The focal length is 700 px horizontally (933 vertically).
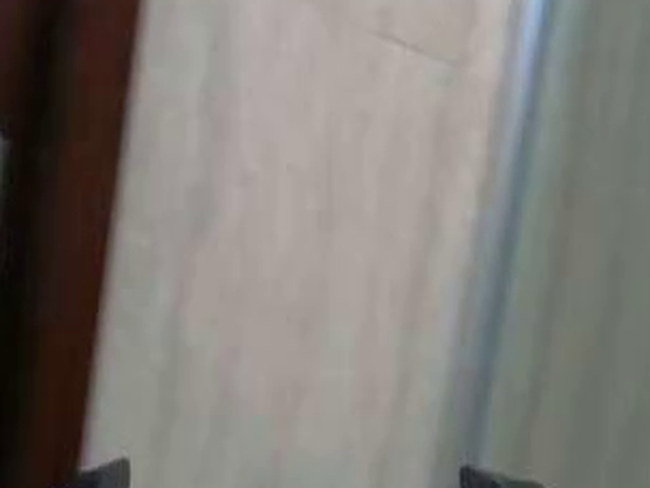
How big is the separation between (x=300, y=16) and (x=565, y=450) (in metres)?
0.496

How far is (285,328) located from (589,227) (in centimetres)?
37.8

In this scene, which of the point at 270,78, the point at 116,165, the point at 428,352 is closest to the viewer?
the point at 116,165

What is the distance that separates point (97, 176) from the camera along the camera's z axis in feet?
2.271

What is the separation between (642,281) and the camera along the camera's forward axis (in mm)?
821

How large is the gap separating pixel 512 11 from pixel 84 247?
61.2 cm

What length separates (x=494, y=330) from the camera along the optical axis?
95.7cm

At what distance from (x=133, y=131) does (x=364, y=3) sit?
0.306 metres

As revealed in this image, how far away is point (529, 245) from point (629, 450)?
0.232m

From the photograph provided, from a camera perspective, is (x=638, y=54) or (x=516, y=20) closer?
(x=638, y=54)

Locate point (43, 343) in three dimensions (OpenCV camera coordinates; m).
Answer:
(-0.282, 0.074, 0.686)

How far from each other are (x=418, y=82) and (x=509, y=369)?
30.5 cm

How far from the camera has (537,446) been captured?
897 millimetres

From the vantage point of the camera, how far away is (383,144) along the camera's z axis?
35.12 inches

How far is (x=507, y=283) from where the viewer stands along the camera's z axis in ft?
3.139

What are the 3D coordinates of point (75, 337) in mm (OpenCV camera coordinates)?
(-253, 70, 698)

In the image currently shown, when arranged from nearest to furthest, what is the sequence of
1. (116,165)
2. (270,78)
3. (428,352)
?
(116,165), (270,78), (428,352)

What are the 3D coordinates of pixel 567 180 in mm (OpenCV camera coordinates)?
(304, -60, 918)

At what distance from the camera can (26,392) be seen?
0.697 m

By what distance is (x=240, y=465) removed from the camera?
33.10 inches

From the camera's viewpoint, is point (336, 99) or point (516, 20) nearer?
point (336, 99)

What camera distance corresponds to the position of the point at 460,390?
964mm

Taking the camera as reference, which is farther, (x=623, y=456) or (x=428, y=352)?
(x=428, y=352)
